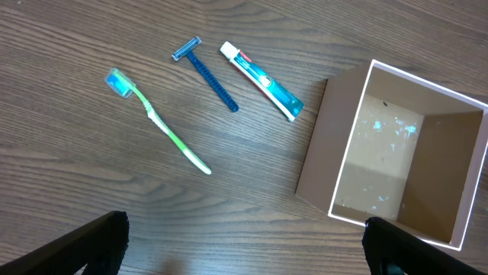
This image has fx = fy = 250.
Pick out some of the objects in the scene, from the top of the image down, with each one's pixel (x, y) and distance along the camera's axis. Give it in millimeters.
1. blue razor: [187, 50]; 329 mm
2. green toothbrush: [117, 80]; 318 mm
3. toothpaste tube: [290, 105]; 360 mm
4. brown box: [407, 150]; 404 mm

